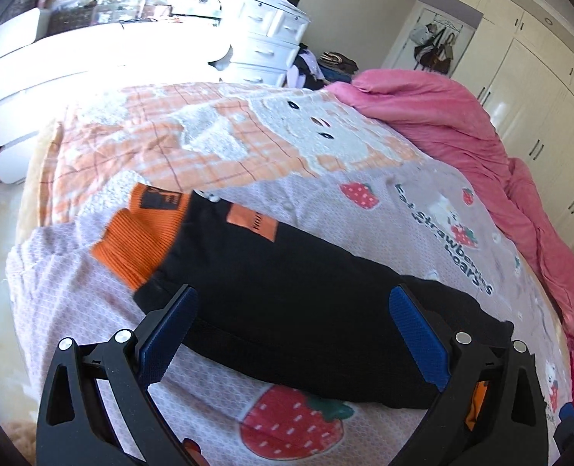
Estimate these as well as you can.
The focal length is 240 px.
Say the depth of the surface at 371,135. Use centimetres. Roughly 56.5 centimetres.
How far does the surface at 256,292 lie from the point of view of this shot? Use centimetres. It's roughly 15.4 centimetres from the lens.
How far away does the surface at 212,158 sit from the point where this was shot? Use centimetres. 25.2 centimetres.
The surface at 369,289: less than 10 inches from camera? yes
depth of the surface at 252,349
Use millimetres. About 125 millimetres.
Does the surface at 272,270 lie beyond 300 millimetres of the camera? no
